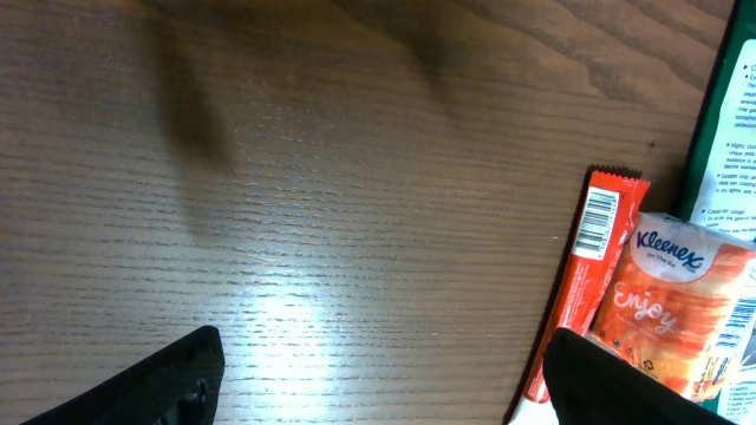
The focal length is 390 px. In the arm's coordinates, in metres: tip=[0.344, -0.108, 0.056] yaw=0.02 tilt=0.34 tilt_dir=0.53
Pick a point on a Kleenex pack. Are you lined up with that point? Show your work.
Kleenex pack: at (673, 308)
Going straight down, the gripper lands at: (330, 250)
Error right in the picture ≈ 0.144 m
Error up in the picture ≈ -0.029 m
Picture right, in the arm's axes = (cos(yaw), sin(yaw)) = (cos(0.02), sin(0.02)) = (1.000, 0.020)
Picture up, in the arm's axes = (-sin(yaw), cos(yaw)) = (-0.020, 1.000)
Move = error right * picture right + error up * picture up = 0.144 * (1.000, 0.020) + (-0.029) * (-0.020, 1.000) = (0.145, -0.026) m
Goal = tip + move = (0.344, -0.108) + (0.145, -0.026) = (0.489, -0.134) m
Distance to move = sqrt(0.145^2 + (-0.026)^2) = 0.147 m
Lined up (within 0.02 m)? 0.147 >= 0.02, so no
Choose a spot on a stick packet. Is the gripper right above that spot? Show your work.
Stick packet: at (591, 272)
Going straight down, the gripper lands at: (330, 250)
Error right in the picture ≈ 0.124 m
Error up in the picture ≈ -0.020 m
Picture right, in the arm's axes = (cos(yaw), sin(yaw)) = (cos(0.02), sin(0.02)) = (1.000, 0.020)
Picture up, in the arm's axes = (-sin(yaw), cos(yaw)) = (-0.020, 1.000)
Move = error right * picture right + error up * picture up = 0.124 * (1.000, 0.020) + (-0.020) * (-0.020, 1.000) = (0.124, -0.018) m
Goal = tip + move = (0.344, -0.108) + (0.124, -0.018) = (0.468, -0.126) m
Distance to move = sqrt(0.124^2 + (-0.018)^2) = 0.125 m
Lined up (within 0.02 m)? 0.125 >= 0.02, so no
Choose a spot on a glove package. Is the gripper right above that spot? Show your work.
Glove package: at (731, 130)
Going straight down, the gripper lands at: (330, 250)
Error right in the picture ≈ 0.194 m
Error up in the picture ≈ 0.046 m
Picture right, in the arm's axes = (cos(yaw), sin(yaw)) = (cos(0.02), sin(0.02)) = (1.000, 0.020)
Picture up, in the arm's axes = (-sin(yaw), cos(yaw)) = (-0.020, 1.000)
Move = error right * picture right + error up * picture up = 0.194 * (1.000, 0.020) + 0.046 * (-0.020, 1.000) = (0.193, 0.050) m
Goal = tip + move = (0.344, -0.108) + (0.193, 0.050) = (0.537, -0.058) m
Distance to move = sqrt(0.193^2 + 0.050^2) = 0.199 m
Lined up (within 0.02 m)? 0.199 >= 0.02, so no
